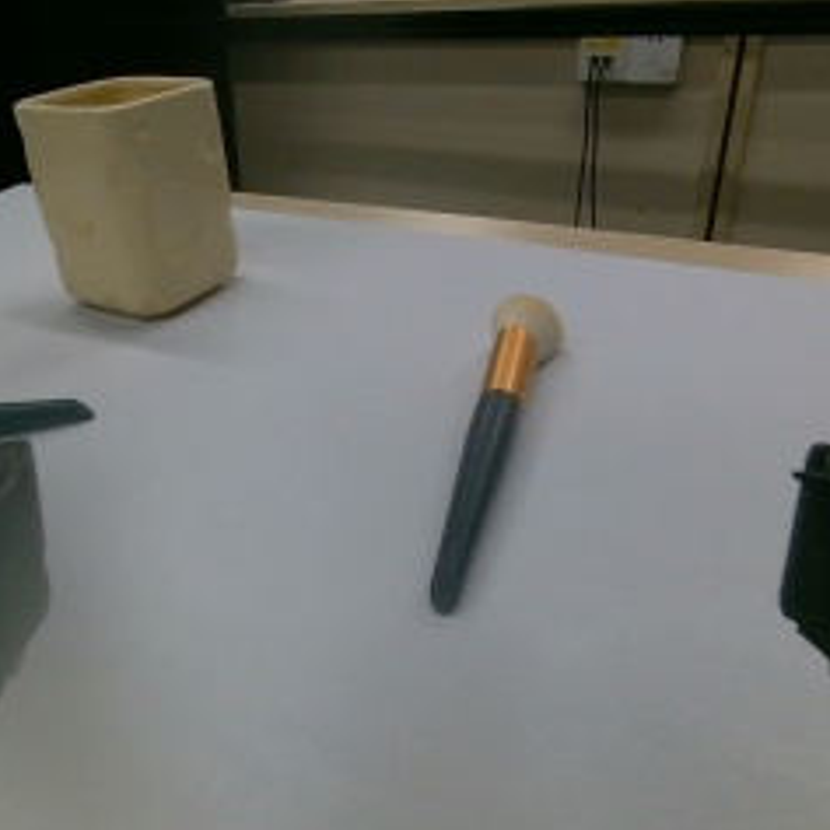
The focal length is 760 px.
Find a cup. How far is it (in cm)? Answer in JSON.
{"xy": [124, 145], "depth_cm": 35.3}
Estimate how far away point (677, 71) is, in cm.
130.4
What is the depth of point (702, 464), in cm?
26.3
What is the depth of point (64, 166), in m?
0.370
